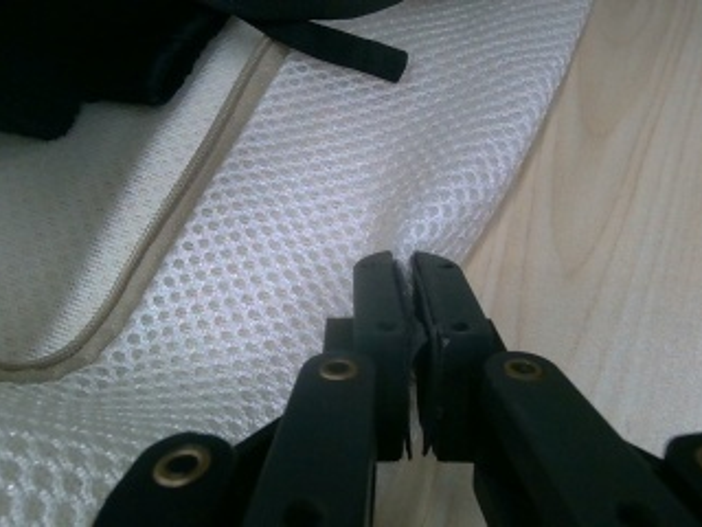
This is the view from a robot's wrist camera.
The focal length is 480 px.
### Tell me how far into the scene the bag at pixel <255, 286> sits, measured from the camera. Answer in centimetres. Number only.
9.9

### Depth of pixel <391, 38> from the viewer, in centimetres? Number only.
14.0

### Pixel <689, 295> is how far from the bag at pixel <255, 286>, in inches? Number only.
4.3

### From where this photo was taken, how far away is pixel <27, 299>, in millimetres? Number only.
102

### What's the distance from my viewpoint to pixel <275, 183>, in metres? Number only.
0.113

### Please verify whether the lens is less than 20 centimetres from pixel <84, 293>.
yes

